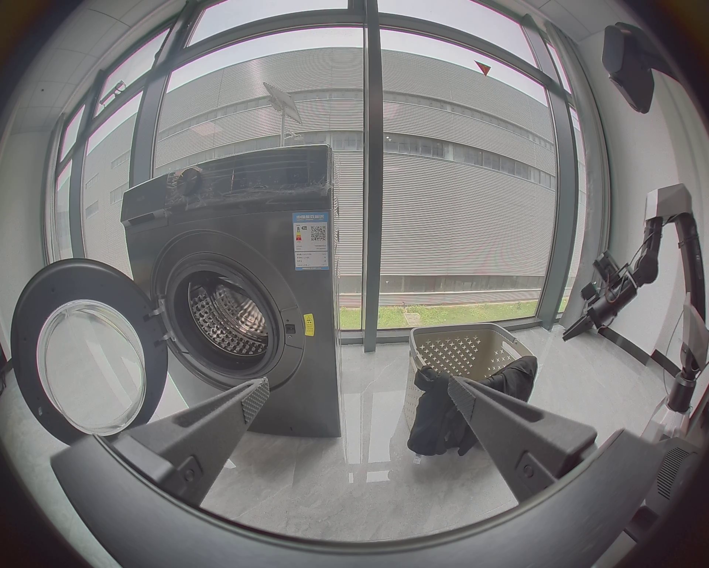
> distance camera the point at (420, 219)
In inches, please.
38.6in
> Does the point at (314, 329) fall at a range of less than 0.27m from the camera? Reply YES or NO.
NO
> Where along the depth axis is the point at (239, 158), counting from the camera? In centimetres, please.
29.1cm
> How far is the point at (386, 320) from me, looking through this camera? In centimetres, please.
116.4cm
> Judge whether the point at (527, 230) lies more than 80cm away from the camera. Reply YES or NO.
YES
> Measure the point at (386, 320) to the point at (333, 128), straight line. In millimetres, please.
1123mm
